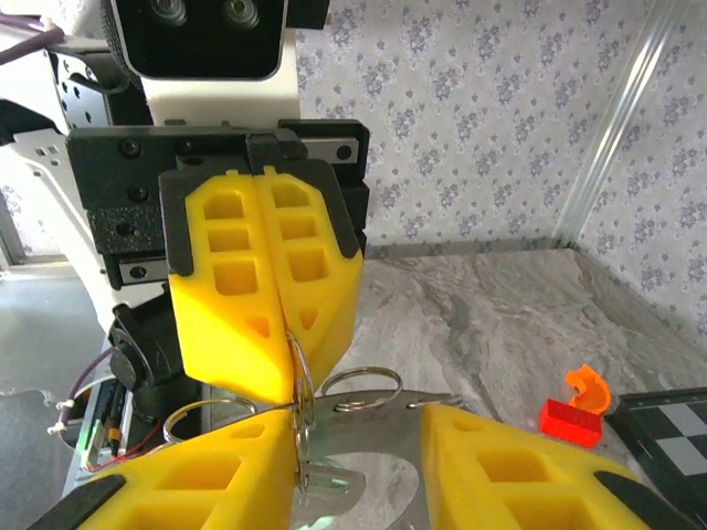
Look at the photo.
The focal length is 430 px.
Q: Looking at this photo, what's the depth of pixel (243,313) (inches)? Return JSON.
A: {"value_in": 4.0}
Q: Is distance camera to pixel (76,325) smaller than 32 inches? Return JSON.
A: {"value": true}
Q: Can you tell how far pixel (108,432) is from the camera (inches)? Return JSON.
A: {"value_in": 17.3}
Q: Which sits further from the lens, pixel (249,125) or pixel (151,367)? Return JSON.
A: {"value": "pixel (151,367)"}
